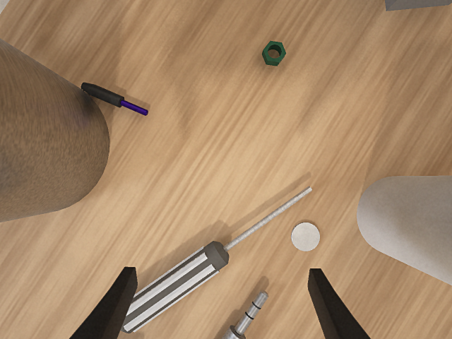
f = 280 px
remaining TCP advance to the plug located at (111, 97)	9.2 centimetres
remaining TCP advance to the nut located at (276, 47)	11.1 centimetres
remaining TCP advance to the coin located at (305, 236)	6.6 centimetres
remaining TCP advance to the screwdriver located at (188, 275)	4.4 centimetres
